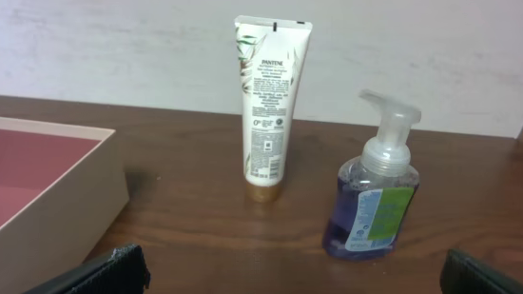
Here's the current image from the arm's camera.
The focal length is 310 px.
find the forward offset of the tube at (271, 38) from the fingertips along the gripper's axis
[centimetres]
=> 25.4 cm.
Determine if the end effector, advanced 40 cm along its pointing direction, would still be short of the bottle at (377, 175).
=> Nope.
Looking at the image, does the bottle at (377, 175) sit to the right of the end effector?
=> Yep.
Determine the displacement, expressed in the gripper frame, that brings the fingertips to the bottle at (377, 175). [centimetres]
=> Right 7.7 cm, down 5.5 cm, forward 17.0 cm.
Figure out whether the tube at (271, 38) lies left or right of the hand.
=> Left.
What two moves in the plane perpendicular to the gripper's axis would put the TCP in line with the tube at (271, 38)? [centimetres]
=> Left 1.9 cm, up 5.3 cm.
